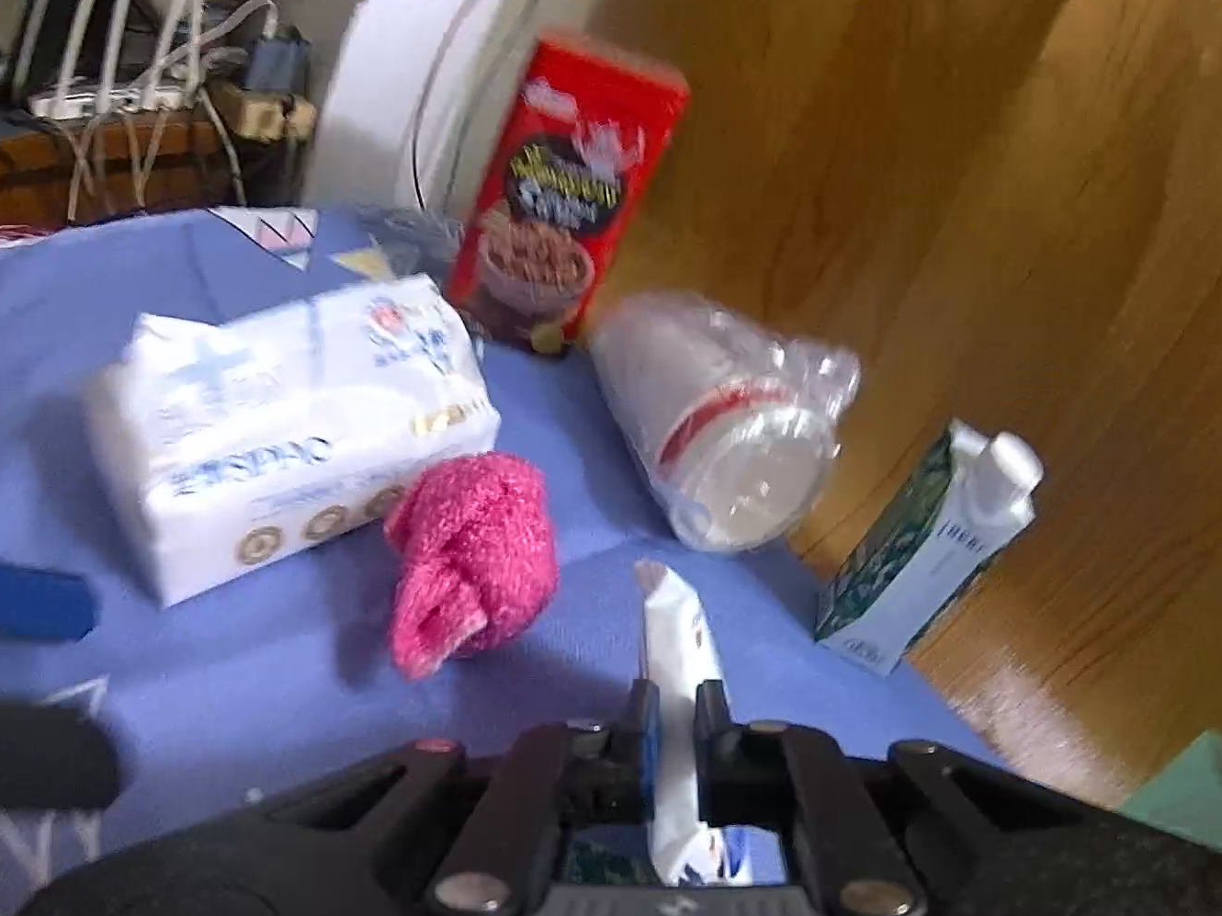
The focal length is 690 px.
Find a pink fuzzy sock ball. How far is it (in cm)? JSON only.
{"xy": [473, 560], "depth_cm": 19.3}
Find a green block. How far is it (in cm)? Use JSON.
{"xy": [1217, 808], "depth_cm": 21.5}
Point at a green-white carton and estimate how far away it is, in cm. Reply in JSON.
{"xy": [923, 551], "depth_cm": 28.4}
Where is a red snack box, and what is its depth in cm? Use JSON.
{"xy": [565, 193], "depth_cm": 33.7}
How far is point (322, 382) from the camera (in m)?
0.20
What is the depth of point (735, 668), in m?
0.28
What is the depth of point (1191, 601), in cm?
29.0
